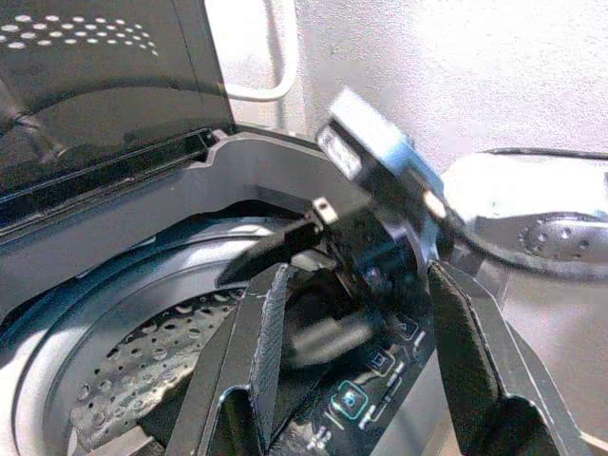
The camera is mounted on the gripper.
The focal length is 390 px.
Q: Do you have the control panel in sight?
A: yes
Q: How far does the surface at (x=84, y=126) lie from the point of view of this shot (mm)?
A: Close to 407 mm.
Q: Tell me how far into the scene the surface at (x=187, y=242) sits, measured from the camera. Use mm.
A: I'd say 531 mm.
